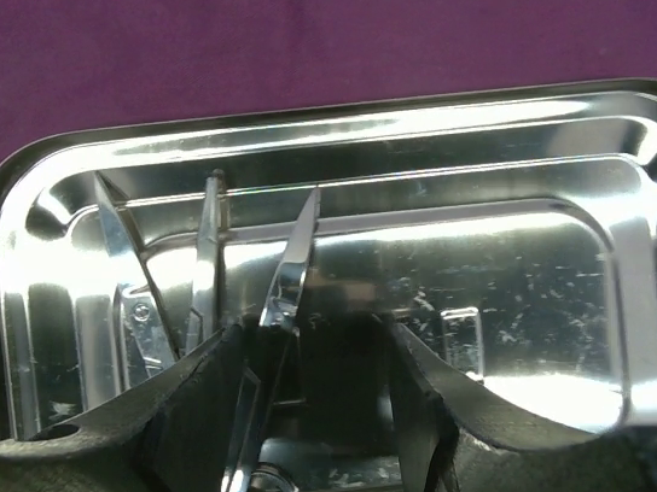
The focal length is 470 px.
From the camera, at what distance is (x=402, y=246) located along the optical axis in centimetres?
15.5

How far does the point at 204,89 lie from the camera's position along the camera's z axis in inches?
6.22

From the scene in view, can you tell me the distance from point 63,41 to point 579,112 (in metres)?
0.173

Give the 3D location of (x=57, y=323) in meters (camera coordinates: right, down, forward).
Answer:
(-0.090, 0.026, 0.157)

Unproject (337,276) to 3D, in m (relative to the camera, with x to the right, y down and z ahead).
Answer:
(0.003, 0.010, 0.155)

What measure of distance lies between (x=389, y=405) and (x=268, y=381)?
1.60 inches

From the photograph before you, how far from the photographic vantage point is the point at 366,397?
15.4 centimetres

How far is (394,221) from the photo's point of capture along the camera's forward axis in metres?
0.155

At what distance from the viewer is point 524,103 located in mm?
152

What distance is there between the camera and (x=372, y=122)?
0.507 feet

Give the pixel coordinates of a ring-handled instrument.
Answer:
(273, 322)

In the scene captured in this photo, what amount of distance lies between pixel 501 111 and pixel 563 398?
97mm

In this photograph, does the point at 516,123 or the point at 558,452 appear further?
the point at 516,123

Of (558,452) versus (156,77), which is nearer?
(558,452)

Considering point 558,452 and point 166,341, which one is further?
point 166,341

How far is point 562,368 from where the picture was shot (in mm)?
153

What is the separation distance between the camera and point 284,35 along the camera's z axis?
15.8 cm

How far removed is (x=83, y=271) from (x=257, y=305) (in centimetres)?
5.9
